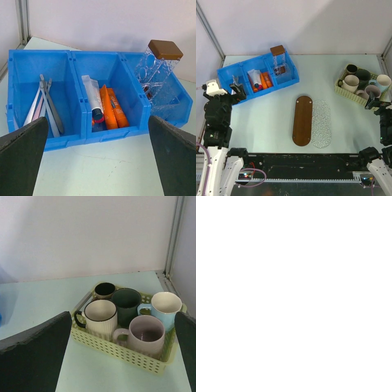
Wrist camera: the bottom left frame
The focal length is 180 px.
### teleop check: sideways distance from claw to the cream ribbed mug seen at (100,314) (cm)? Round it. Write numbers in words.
left seven centimetres

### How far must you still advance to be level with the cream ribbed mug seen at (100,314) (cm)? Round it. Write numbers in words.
twenty centimetres

